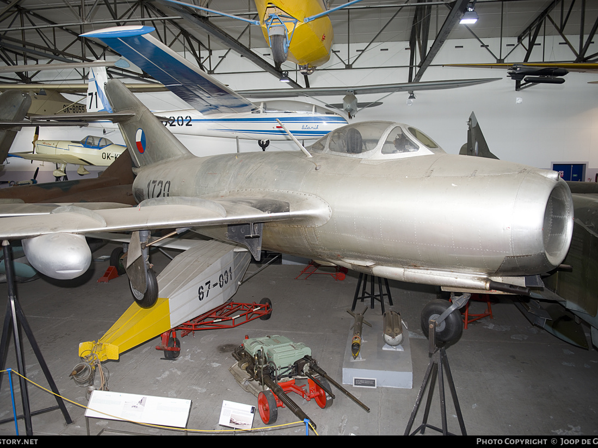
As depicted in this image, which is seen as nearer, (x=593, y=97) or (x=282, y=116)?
(x=282, y=116)

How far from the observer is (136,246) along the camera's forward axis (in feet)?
15.3

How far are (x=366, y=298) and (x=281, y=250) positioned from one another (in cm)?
339

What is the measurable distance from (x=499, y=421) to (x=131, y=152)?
8311 mm

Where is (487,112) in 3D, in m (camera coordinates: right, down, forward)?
(8.66, -5.12, 17.15)

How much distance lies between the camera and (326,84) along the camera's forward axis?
1868 cm

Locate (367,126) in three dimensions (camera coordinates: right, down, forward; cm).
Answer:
(92, -131, 499)

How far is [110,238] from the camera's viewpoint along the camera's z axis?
23.0 feet

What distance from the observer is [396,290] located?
29.1 feet

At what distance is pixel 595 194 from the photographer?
23.5 feet

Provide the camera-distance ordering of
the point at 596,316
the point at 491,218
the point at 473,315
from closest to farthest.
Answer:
the point at 491,218
the point at 596,316
the point at 473,315

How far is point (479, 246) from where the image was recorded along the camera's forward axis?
368cm

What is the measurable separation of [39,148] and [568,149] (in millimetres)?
25416

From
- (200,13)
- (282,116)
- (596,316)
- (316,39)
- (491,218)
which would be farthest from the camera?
(282,116)

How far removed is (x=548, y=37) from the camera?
16.5 metres

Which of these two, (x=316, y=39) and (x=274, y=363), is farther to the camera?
(x=316, y=39)

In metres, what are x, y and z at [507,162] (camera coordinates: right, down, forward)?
(2.30, -0.67, 4.11)

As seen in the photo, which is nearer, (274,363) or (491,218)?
(491,218)

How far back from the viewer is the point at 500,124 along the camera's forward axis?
17.1 m

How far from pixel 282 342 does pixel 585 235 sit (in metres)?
4.63

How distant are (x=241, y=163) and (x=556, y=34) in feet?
58.6

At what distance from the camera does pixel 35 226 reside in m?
3.67

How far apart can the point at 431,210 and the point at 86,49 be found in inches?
917
